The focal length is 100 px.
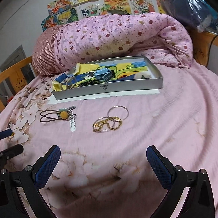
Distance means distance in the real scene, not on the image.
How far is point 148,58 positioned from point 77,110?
0.349 m

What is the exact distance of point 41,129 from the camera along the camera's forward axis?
220 mm

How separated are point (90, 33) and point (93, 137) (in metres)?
0.466

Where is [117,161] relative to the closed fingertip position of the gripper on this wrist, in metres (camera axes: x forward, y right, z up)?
(0.013, 0.020, -0.032)

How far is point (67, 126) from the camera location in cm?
21.8

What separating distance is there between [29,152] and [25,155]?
0.042 ft

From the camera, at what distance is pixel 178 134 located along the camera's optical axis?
0.441 feet

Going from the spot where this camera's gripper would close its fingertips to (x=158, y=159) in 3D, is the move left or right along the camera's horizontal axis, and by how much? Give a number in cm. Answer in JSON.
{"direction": "right", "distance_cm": 5.2}

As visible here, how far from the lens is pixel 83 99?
29.2 cm

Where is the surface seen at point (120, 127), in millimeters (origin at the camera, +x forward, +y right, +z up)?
(189, 22, -35)

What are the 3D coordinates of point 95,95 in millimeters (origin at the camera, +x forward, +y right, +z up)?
(296, -39, 40)

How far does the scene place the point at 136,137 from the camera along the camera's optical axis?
0.535 feet

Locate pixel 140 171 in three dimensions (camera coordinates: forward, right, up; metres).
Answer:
(0.115, 0.044, -0.083)

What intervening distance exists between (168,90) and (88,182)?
27.2 cm

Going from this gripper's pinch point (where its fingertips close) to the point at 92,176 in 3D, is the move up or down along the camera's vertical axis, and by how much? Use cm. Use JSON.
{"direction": "down", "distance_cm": 5.1}

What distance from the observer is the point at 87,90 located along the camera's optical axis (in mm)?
291

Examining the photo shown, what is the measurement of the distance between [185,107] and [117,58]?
376 millimetres

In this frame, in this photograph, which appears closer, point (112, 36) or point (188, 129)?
point (188, 129)

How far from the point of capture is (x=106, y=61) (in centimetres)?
46.1

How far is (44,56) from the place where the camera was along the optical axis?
46.1 centimetres

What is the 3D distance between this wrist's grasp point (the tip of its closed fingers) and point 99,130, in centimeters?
7.0

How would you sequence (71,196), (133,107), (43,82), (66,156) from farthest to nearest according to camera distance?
(43,82) → (133,107) → (66,156) → (71,196)

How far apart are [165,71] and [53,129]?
16.13 inches

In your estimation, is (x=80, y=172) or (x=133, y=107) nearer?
(x=80, y=172)

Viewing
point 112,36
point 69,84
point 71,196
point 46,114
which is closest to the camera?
point 71,196

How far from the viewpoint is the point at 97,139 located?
0.178 metres

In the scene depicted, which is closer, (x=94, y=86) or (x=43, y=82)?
(x=94, y=86)
